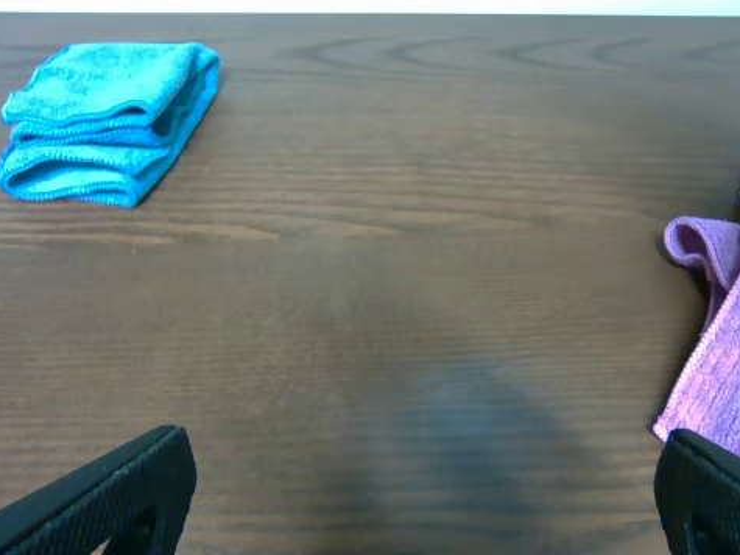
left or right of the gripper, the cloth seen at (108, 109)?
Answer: left
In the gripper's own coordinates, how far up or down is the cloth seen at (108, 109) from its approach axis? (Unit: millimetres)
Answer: up by 28 millimetres
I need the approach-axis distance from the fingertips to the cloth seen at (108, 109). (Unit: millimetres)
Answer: 251 millimetres
